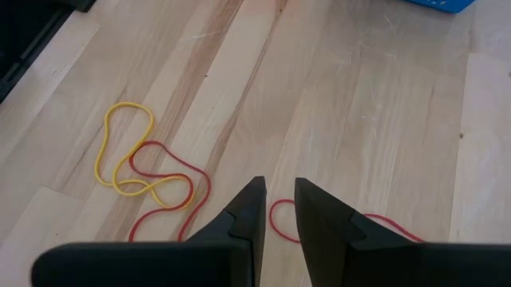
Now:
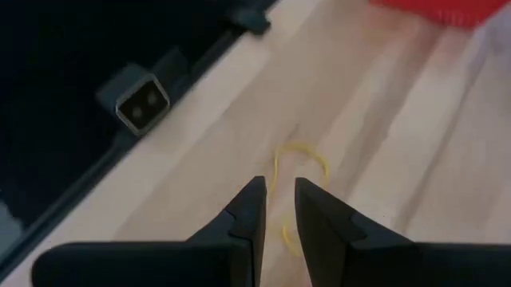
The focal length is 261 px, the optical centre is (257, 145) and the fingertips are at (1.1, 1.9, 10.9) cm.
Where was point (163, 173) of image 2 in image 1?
out of view
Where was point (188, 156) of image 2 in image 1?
[23, 141]
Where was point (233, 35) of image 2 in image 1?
[62, 16]
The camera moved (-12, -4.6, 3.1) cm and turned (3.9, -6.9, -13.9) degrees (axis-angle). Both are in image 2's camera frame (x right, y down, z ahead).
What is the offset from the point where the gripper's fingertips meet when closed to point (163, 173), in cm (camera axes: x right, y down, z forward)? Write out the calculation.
Match in image 1: out of view, so can't triangulate
Depth ~ 22.9 cm
Right of the camera = (x - centre x) * depth / focal length = (163 - 257) * 22.9 / 261 = -8.2 cm
Down from the camera = (y - centre y) * depth / focal length = (173 - 145) * 22.9 / 261 = 2.5 cm
From the fingertips = (right, down, depth) - fingertips = (-8.2, 2.5, 22.9) - (1.1, 1.9, 10.9) = (-9.3, 0.6, 12.0) cm
If I closed now, would that point be between the fingertips? no
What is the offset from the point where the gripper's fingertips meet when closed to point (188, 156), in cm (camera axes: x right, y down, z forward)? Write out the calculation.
Match in image 1: (23, 141)
Lens distortion: small
Corrected for the turn = (23, 141) rotated by (-3.9, 6.9, 13.9) degrees = (80, 111)
Parallax in x = 80 - 188 = -108 px
Pixels from centre = 80 - 257 = -177 px
Depth = (focal length * move right - pixels from centre * move ahead) / parallax = (261 * (-12) - (-177) * 3.1) / (-108) = (-3132 - (-548.7)) / (-108) = -2583.3 / (-108) = 23.9 cm
Right of the camera = (x - centre x) * depth / focal length = (188 - 257) * 23.9 / 261 = -6.3 cm
Down from the camera = (y - centre y) * depth / focal length = (156 - 145) * 23.9 / 261 = 1.0 cm
From the fingertips = (right, down, depth) - fingertips = (-6.3, 1.0, 23.9) - (1.1, 1.9, 10.9) = (-7.4, -0.9, 13.0) cm
If I closed now, would that point be between the fingertips? no
